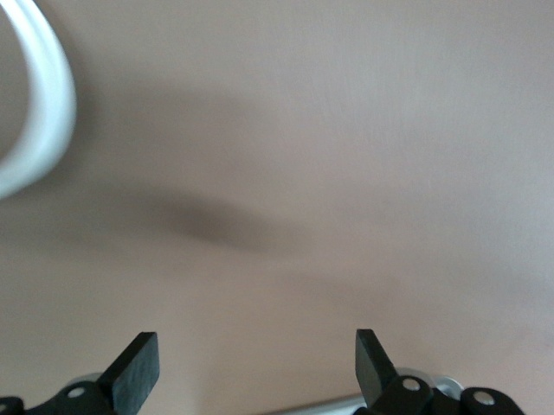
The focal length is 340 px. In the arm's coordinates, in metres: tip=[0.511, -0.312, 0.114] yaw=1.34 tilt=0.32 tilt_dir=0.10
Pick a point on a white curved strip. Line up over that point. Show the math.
White curved strip: pixel (41, 146)
Spot straight below the gripper: (250, 232)
Gap right in the image ≈ -0.132 m
Gap up in the image ≈ 0.080 m
Image right, in the arm's axes = (cos(yaw), sin(yaw)) = (cos(1.34), sin(1.34)) = (0.229, 0.973)
Image up, in the arm's axes = (-sin(yaw), cos(yaw)) = (-0.973, 0.229)
Move = gap right × image right + gap up × image up = -0.132 × (0.229, 0.973) + 0.080 × (-0.973, 0.229) = (-0.108, -0.110) m
New position = tip + move = (0.511, -0.312) + (-0.108, -0.110) = (0.403, -0.422) m
Length of the move = √((-0.108)² + (-0.110)²) = 0.154 m
Lined up to begin with (within 0.02 m)? 0.154 ≥ 0.02, so no
